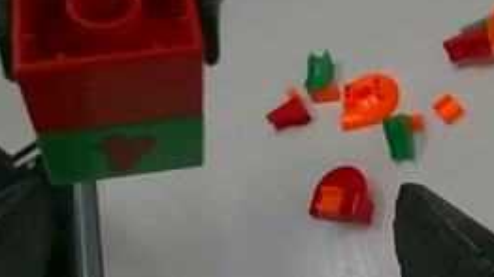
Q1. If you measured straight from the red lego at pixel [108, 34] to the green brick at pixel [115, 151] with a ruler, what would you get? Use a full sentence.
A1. The distance from the red lego at pixel [108, 34] to the green brick at pixel [115, 151] is 1.0 inches.

